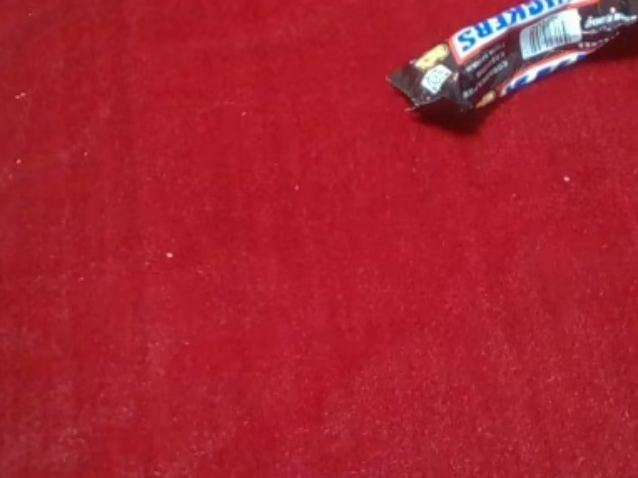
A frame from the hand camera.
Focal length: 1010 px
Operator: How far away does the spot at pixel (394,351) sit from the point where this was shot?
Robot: 39.1cm, roughly.
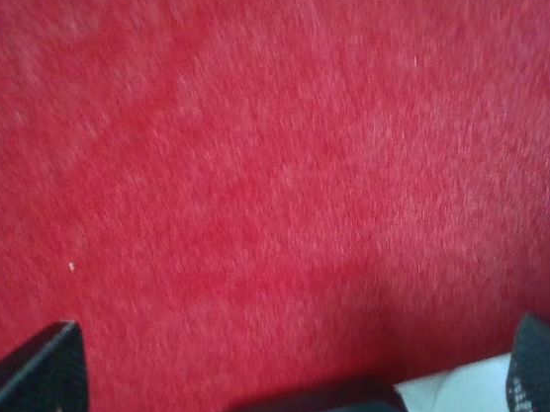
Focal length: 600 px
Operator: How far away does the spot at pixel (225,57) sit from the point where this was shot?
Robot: 28.7cm, roughly.
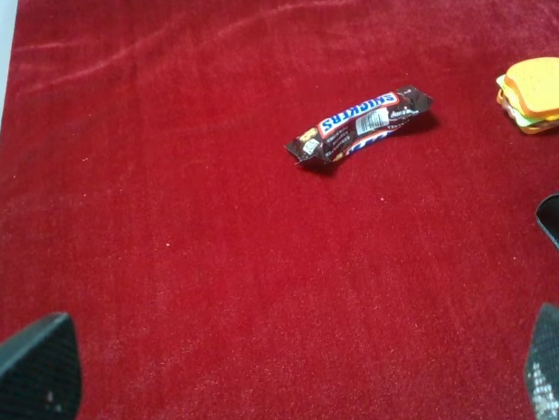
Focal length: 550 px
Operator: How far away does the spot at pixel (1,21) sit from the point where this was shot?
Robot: 57.2cm, roughly.
